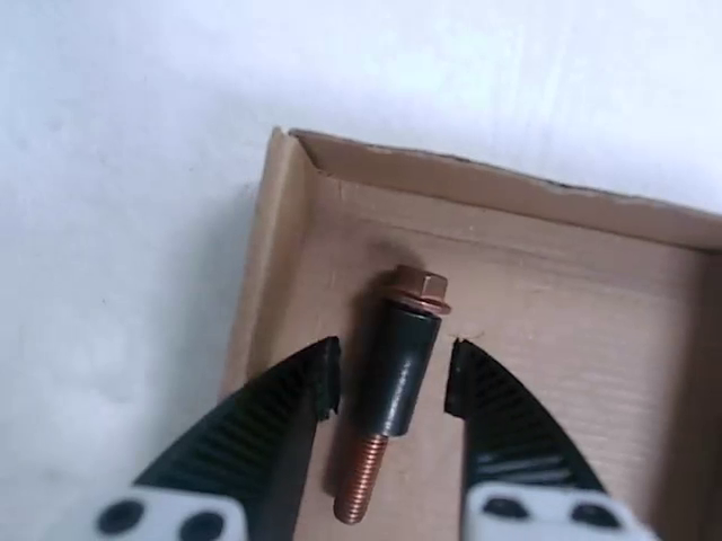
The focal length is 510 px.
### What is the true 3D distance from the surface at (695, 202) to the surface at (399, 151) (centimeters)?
10.8 cm

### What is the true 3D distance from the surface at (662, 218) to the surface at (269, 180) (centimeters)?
8.9 cm

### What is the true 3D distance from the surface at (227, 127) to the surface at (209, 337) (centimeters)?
6.0 cm

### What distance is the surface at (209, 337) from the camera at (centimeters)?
14.9 cm

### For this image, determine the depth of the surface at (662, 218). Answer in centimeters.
11.7 cm

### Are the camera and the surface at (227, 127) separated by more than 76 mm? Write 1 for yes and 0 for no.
1

